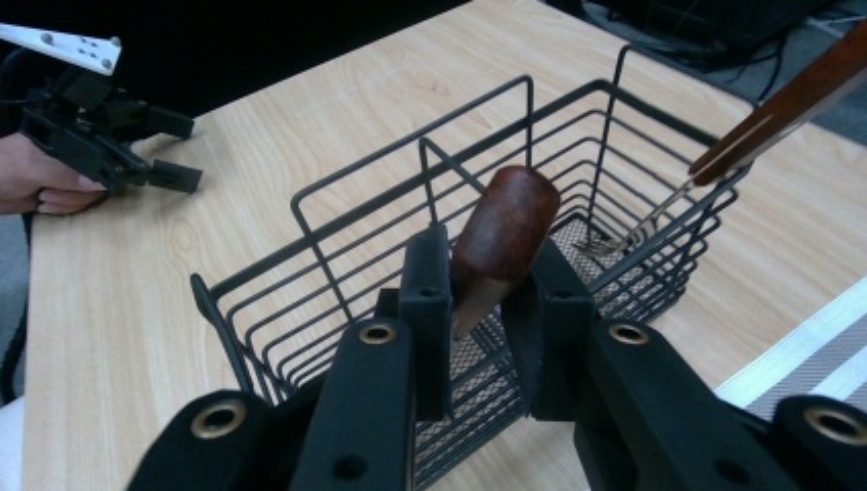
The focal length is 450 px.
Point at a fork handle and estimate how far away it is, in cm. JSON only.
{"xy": [833, 76], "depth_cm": 11.7}
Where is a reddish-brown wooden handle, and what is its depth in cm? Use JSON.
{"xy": [504, 234], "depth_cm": 7.7}
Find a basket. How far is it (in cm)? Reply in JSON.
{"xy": [320, 264], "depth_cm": 18.6}
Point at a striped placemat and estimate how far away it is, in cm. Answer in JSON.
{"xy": [814, 363], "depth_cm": 24.0}
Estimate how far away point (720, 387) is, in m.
0.239
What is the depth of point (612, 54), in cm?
45.6
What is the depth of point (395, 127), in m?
0.427
